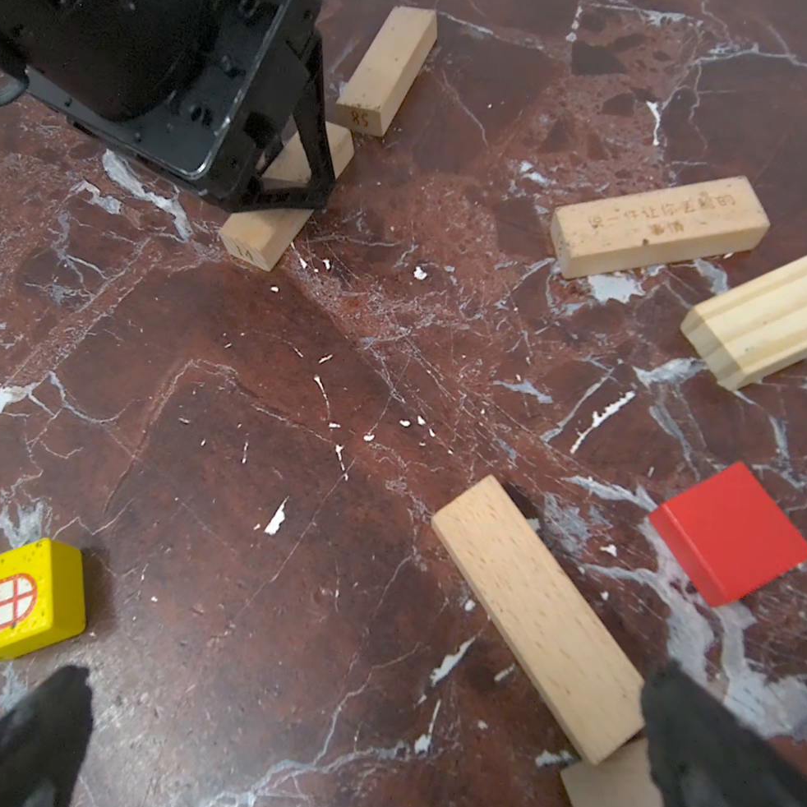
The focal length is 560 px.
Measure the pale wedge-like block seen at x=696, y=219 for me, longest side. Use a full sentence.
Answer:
In the real world, the longest dimension of the pale wedge-like block seen at x=696, y=219 is about 0.080 metres.
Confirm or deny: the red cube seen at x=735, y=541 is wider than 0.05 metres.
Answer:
No
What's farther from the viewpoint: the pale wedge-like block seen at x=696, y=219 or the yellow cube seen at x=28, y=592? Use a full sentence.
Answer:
Of the two, the pale wedge-like block seen at x=696, y=219 and the yellow cube seen at x=28, y=592, the farther is the pale wedge-like block.
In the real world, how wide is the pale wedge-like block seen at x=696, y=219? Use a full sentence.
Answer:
The pale wedge-like block seen at x=696, y=219 is approximately 0.028 metres in width.
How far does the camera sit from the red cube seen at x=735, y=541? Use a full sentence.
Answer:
The distance between the lens and the red cube seen at x=735, y=541 is 0.166 metres.
